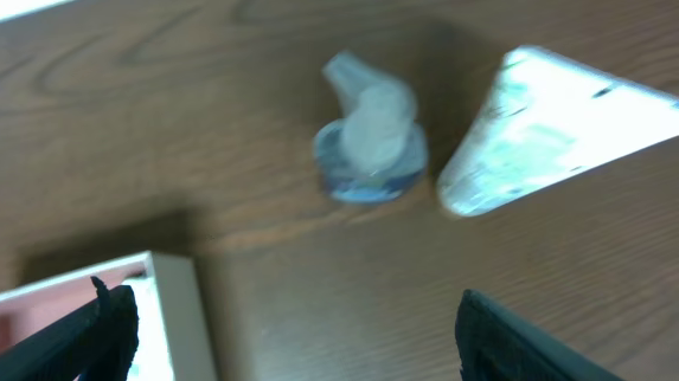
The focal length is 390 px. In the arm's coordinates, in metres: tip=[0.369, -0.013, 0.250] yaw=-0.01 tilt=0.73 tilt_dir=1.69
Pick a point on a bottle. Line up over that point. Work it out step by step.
Bottle: at (369, 146)
Where the gripper would land: (330, 301)
Gap right in the picture ≈ 0.028 m
Gap up in the picture ≈ 0.089 m
Picture right, in the arm's axes = (cos(yaw), sin(yaw)) = (cos(-0.01), sin(-0.01)) = (1.000, -0.010)
Picture up, in the arm's axes = (-sin(yaw), cos(yaw)) = (0.010, 1.000)
Move = gap right × picture right + gap up × picture up = 0.028 × (1.000, -0.010) + 0.089 × (0.010, 1.000) = (0.029, 0.089) m
Goal = tip + move = (0.369, -0.013) + (0.029, 0.089) = (0.398, 0.076) m
Distance to move = √(0.029² + 0.089²) = 0.094 m
Lined up already (within 0.02 m)? 0.094 ≥ 0.02, so no
